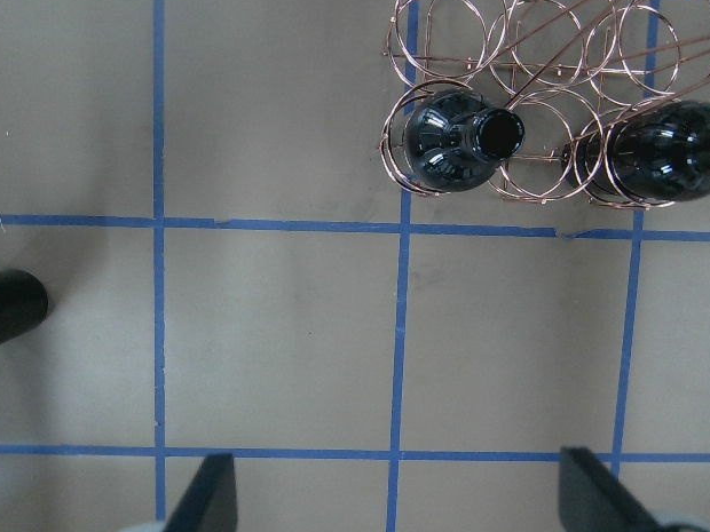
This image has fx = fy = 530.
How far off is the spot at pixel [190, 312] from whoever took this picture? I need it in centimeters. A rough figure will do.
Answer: It's roughly 54 centimeters from the lens.
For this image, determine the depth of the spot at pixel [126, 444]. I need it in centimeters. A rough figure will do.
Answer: Somewhere near 55 centimeters.
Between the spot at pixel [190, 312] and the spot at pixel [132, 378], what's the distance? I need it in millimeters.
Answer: Just about 92 millimeters.
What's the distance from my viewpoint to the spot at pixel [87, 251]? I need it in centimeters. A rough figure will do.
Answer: The camera is 53 centimeters from the spot at pixel [87, 251].
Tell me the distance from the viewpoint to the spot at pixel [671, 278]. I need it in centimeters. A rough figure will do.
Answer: Around 54 centimeters.
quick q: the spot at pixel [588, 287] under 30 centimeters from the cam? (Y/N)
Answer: N
